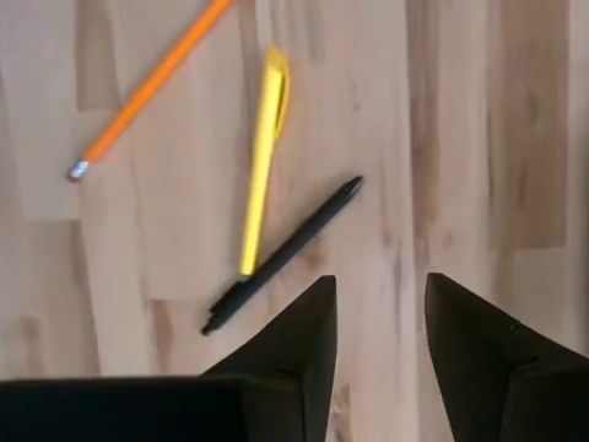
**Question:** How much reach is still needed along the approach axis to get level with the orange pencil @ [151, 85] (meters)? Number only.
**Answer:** 0.162

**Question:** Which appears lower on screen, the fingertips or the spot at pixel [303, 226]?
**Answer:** The fingertips

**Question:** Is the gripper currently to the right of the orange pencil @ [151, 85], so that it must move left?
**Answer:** Yes

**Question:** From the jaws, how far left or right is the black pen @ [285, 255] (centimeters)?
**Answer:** 4.5 to the left

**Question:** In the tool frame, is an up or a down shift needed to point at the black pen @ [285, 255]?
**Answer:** down

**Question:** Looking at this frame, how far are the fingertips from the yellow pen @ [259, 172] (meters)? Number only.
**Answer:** 0.150

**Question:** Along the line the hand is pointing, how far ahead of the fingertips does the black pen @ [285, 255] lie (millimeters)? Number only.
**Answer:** 126

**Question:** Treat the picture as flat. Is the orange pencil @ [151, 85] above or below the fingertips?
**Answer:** Above

